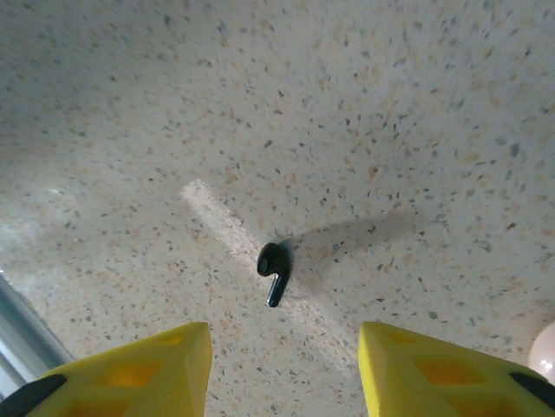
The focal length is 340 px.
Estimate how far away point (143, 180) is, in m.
0.17
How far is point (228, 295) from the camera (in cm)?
17.4
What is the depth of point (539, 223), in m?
0.13
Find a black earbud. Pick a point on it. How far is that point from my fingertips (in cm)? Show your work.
Where the fingertips would meet: pixel (283, 338), depth ≈ 9.3 cm
Black earbud: pixel (274, 260), depth ≈ 15.3 cm
Ahead = object depth - fingertip depth = 15.3 - 9.3 = 6.0 cm
Right of the fingertips ≈ -0.3 cm
Down from the fingertips ≈ -1.3 cm
Distance = sqrt(ahead^2 + right^2 + down^2) = sqrt(6.0^2 + (-0.3)^2 + (-1.3)^2) = 6.1 cm
